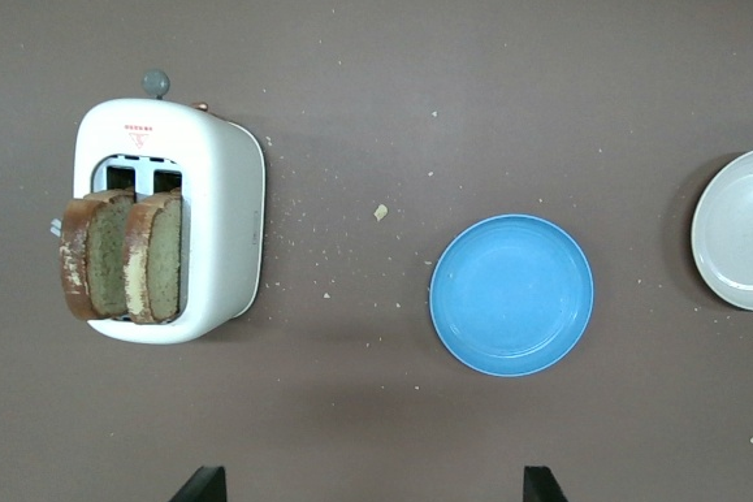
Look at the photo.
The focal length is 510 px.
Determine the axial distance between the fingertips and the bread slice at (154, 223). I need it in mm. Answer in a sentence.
I'd say 235 mm.
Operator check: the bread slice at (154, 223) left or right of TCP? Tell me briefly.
Left, judging by the image.
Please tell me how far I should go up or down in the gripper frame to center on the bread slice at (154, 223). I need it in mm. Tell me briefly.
Looks like 92 mm up.
